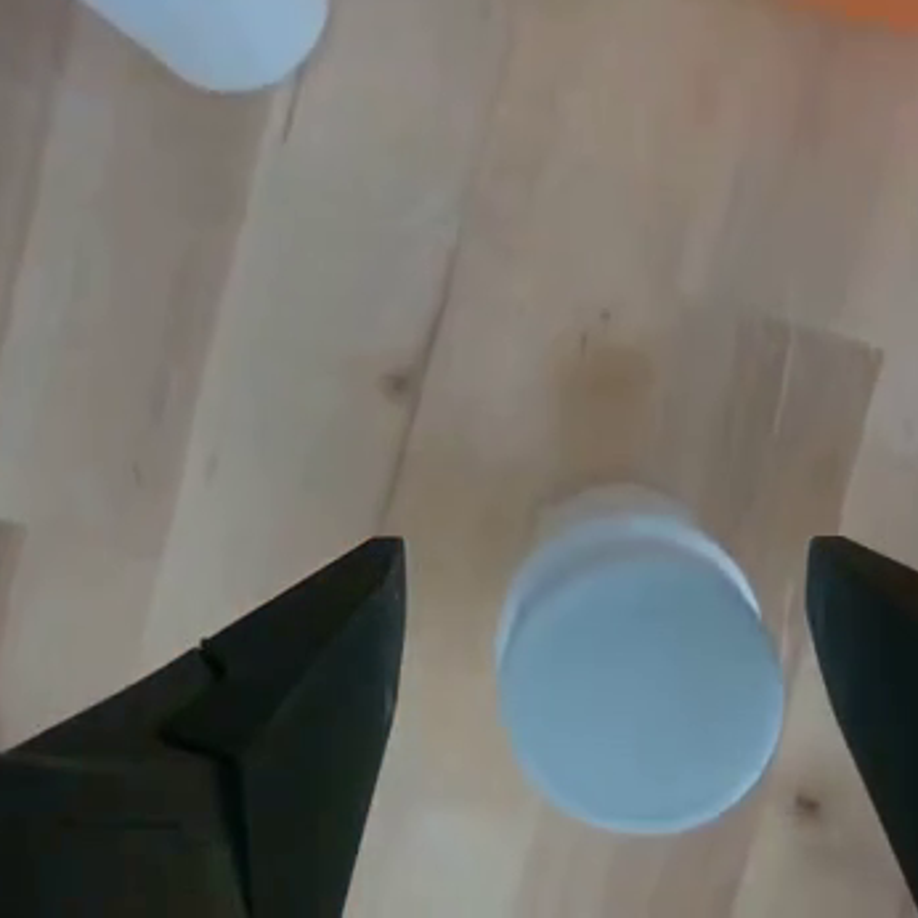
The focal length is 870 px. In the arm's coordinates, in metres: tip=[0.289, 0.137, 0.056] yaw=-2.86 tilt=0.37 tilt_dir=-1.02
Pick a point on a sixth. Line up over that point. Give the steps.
Sixth: pixel (635, 659)
Spot straight below the gripper: (627, 586)
Offset right in the image ≈ 0.001 m
Offset up in the image ≈ -0.008 m
Image right, in the arm's axes = (cos(yaw), sin(yaw)) = (cos(-2.86), sin(-2.86)) = (-0.961, -0.278)
Image up, in the arm's axes = (-sin(yaw), cos(yaw)) = (0.278, -0.961)
Move = offset right × image right + offset up × image up = 0.001 × (-0.961, -0.278) + (-0.008) × (0.278, -0.961) = (-0.003, 0.007) m
Goal = tip + move = (0.289, 0.137) + (-0.003, 0.007) = (0.286, 0.144) m
Length of the move = √((-0.003)² + 0.007²) = 0.008 m
Lined up before moving (within 0.02 m)? 0.008 < 0.02, so yes
